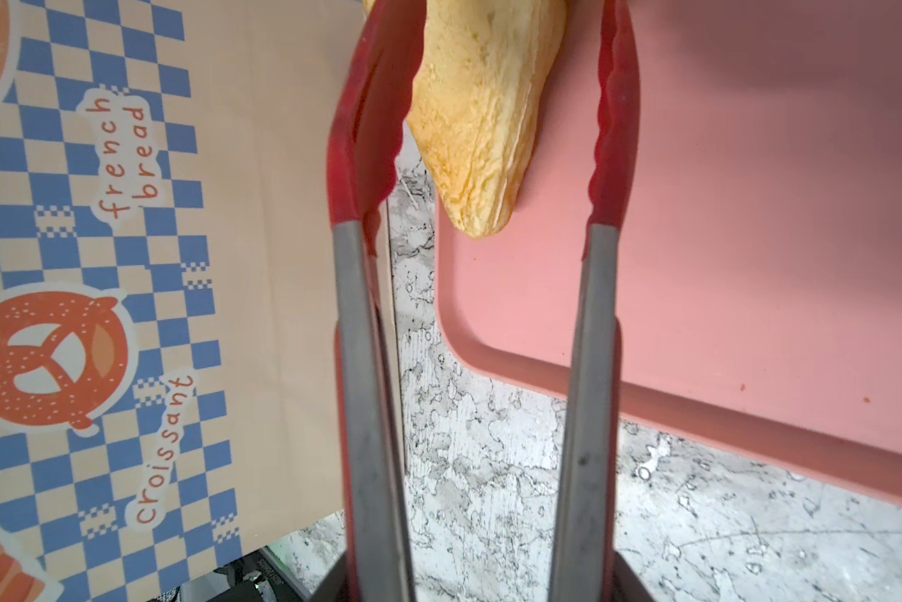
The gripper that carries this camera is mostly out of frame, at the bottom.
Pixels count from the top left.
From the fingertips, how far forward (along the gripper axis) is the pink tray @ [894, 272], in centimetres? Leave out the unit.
6.6
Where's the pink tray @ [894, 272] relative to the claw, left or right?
right
